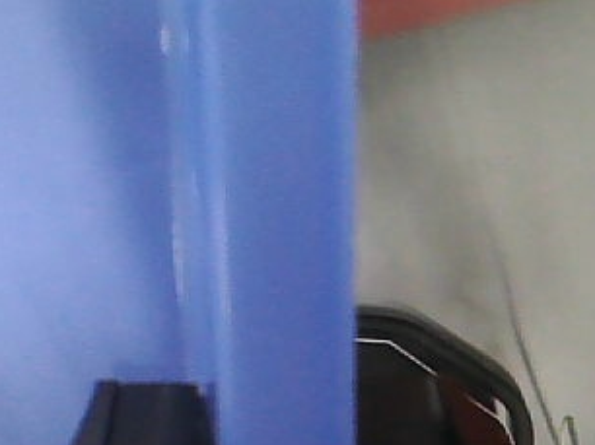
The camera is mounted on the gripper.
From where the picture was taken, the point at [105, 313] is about 16.7 centimeters away.
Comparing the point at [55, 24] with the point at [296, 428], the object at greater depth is the point at [55, 24].
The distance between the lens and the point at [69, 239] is 15.4 centimeters.
